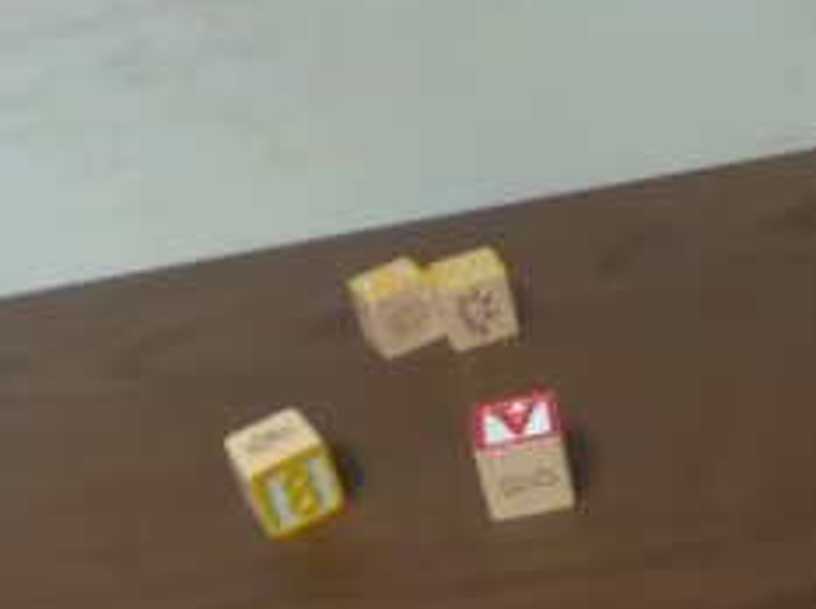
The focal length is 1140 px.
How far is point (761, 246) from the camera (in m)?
0.512
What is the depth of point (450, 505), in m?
0.400
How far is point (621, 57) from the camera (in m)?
0.567
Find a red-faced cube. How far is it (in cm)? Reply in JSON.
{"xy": [520, 453], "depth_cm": 37.3}
